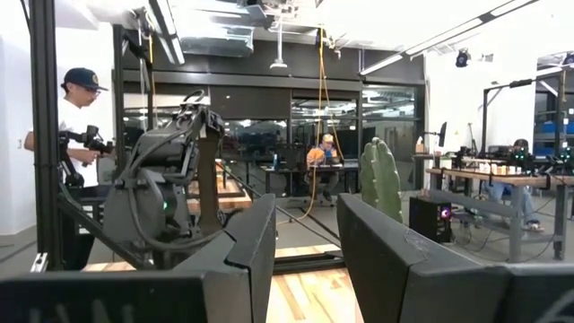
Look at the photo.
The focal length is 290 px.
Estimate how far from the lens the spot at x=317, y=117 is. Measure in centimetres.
About 522 cm.
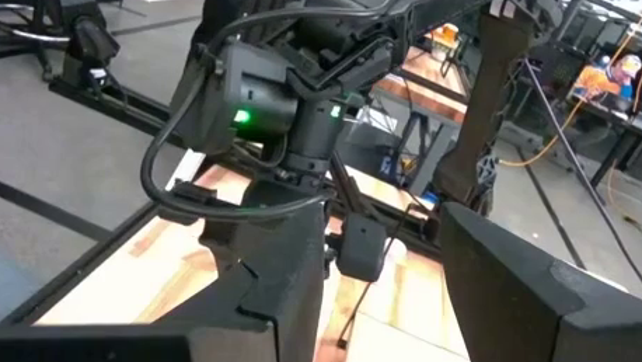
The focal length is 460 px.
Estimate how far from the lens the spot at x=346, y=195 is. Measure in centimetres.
About 68 cm.
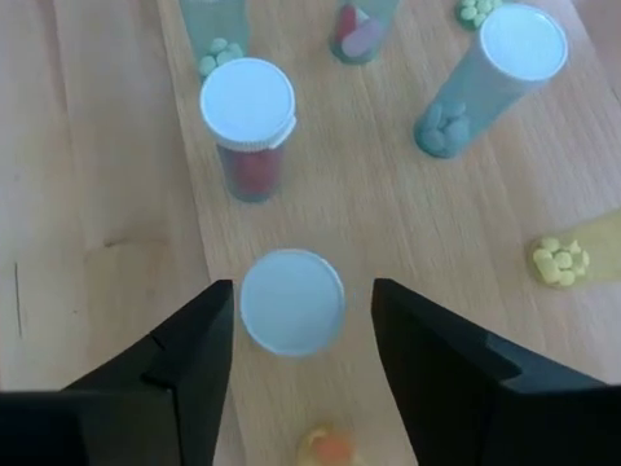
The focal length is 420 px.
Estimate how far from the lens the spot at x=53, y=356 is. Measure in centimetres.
About 19 cm.
